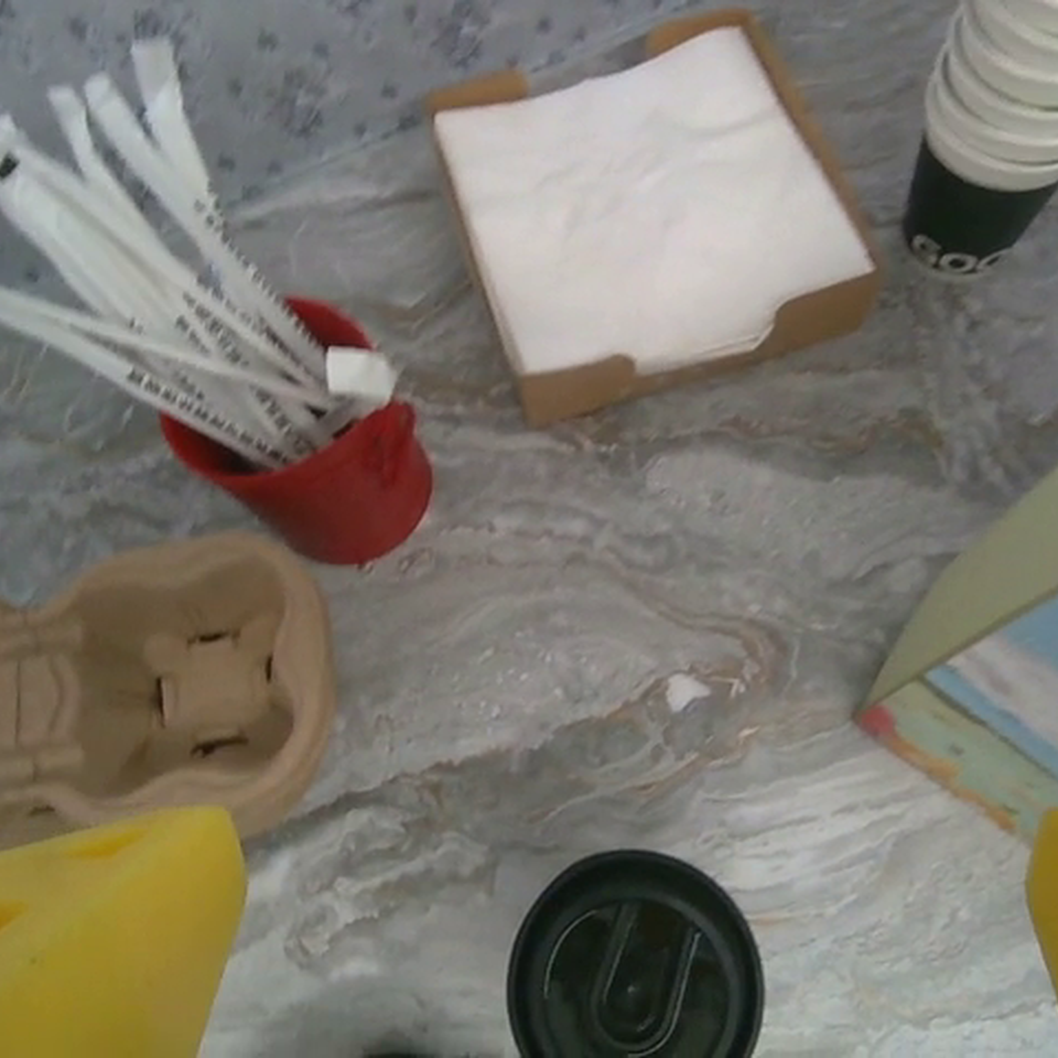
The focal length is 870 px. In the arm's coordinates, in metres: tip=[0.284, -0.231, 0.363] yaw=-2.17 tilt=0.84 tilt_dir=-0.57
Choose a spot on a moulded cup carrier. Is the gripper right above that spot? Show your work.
Moulded cup carrier: pixel (104, 695)
Going straight down, the gripper lands at: (655, 881)
Error right in the image ≈ -0.210 m
Error up in the image ≈ 0.065 m
Image right, in the arm's axes = (cos(yaw), sin(yaw)) = (cos(-2.17), sin(-2.17)) = (-0.564, -0.826)
Image up, in the arm's axes = (-sin(yaw), cos(yaw)) = (0.826, -0.564)
Move = error right × image right + error up × image up = -0.210 × (-0.564, -0.826) + 0.065 × (0.826, -0.564) = (0.172, 0.137) m
New position = tip + move = (0.284, -0.231) + (0.172, 0.137) = (0.456, -0.094) m
Length of the move = √(0.172² + 0.137²) = 0.220 m
Lined up (within 0.02 m)? 0.220 ≥ 0.02, so no
